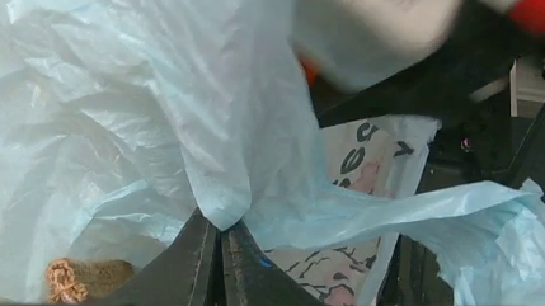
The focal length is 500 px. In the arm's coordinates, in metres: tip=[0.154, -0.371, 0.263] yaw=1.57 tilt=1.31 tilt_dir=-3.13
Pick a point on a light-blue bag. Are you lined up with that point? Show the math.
Light-blue bag: pixel (102, 80)
Going straight down, the gripper lands at: (219, 220)
Gap right in the image: about -0.031 m
Gap up in the image: about 0.034 m
Image right, in the arm's axes = (cos(yaw), sin(yaw)) = (cos(1.57), sin(1.57)) = (0.001, 1.000)
Image up, in the arm's axes = (-sin(yaw), cos(yaw)) = (-1.000, 0.001)
Move = gap right * image right + gap up * image up = -0.031 * (0.001, 1.000) + 0.034 * (-1.000, 0.001) = (-0.034, -0.031) m
Target = tip + move = (0.154, -0.371) + (-0.034, -0.031) = (0.120, -0.402) m
Distance to move = sqrt((-0.034)^2 + (-0.031)^2) = 0.046 m
Lined up (within 0.02 m)? 0.046 >= 0.02, so no
